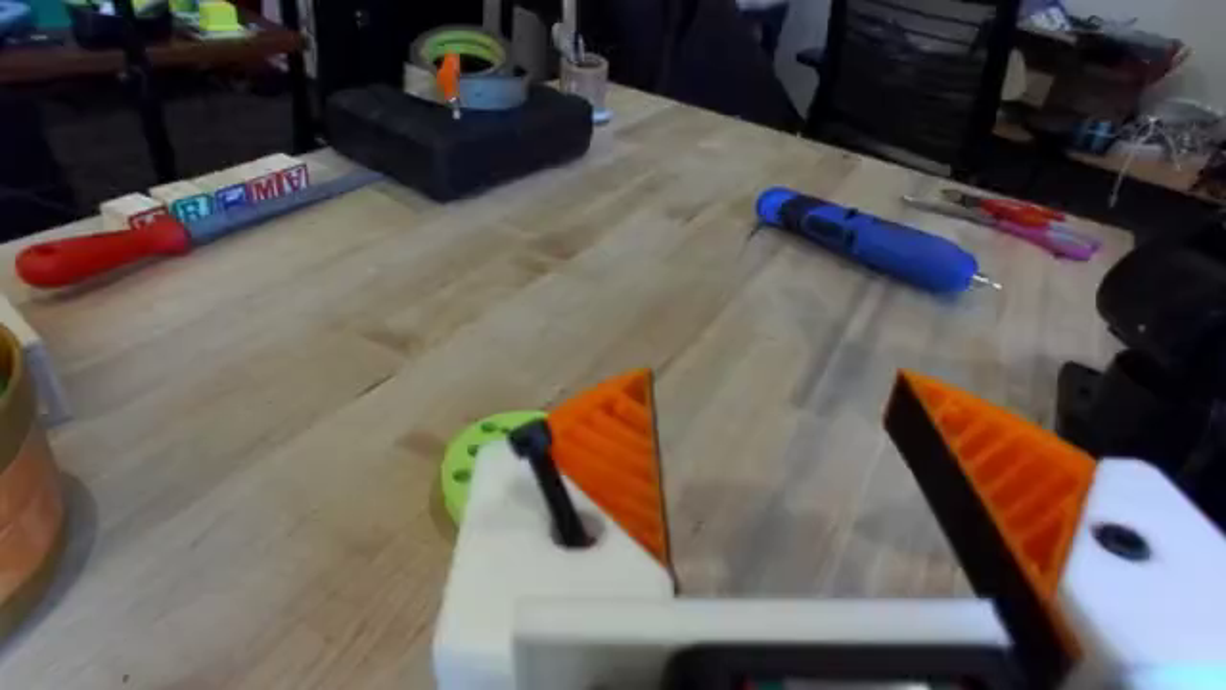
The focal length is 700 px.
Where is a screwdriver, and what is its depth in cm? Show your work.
Position in the image: (862, 238)
Opposite edges: (757, 198), (989, 284)
Apparent span = sqrt((989 - 757)^2 + (284 - 198)^2) = 247 px
True span ≈ 23.1 cm
Distance = focal length * true span / apparent span = 700 * 23.1 / 247 = 65.5 cm
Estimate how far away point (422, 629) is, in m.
0.30
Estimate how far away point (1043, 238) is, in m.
0.74
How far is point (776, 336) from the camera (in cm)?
53.6
